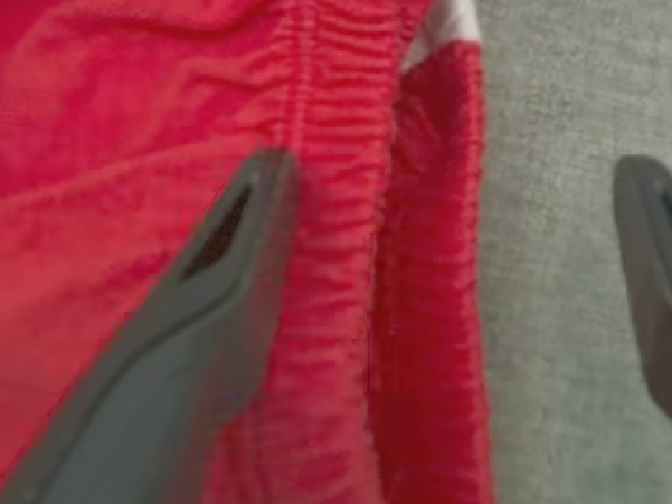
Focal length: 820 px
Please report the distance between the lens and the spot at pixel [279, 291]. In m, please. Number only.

0.098

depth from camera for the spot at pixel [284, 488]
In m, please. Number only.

0.107

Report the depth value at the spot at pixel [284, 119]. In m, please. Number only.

0.109

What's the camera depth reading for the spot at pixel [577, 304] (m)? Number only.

0.125

